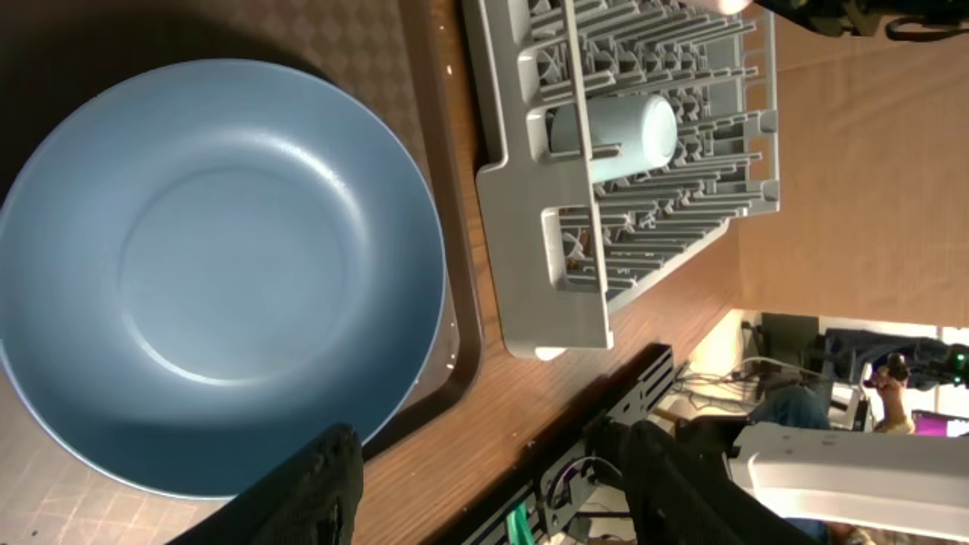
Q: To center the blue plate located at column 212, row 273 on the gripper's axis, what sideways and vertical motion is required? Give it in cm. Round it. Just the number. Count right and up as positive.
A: [-14, -4]
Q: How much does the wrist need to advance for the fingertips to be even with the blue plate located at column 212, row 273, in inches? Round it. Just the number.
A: 6
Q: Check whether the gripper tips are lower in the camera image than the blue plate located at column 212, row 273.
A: yes
